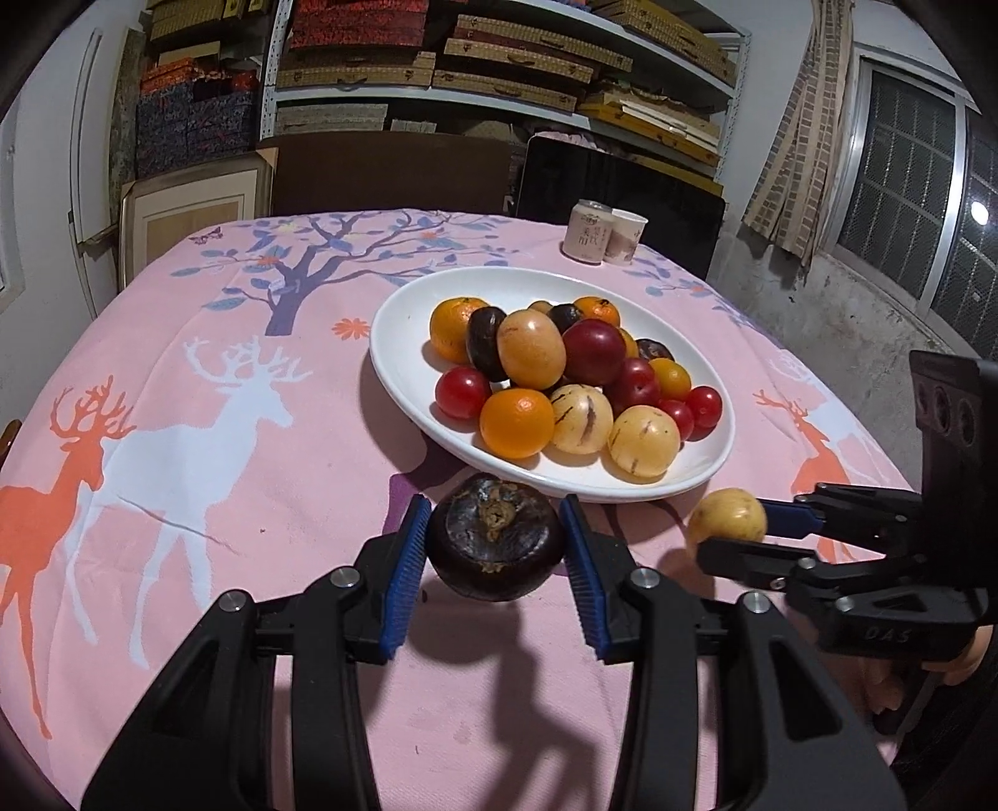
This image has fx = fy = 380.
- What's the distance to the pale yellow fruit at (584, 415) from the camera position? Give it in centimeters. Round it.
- Around 19 centimeters.
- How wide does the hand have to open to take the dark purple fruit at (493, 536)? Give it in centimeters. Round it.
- Around 4 centimeters.
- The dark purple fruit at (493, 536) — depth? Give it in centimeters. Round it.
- Around 11 centimeters.
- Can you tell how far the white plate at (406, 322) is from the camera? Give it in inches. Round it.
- Around 11 inches.
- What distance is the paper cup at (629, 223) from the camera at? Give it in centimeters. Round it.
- Around 52 centimeters.
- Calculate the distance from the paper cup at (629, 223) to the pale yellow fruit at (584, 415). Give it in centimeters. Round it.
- Around 46 centimeters.
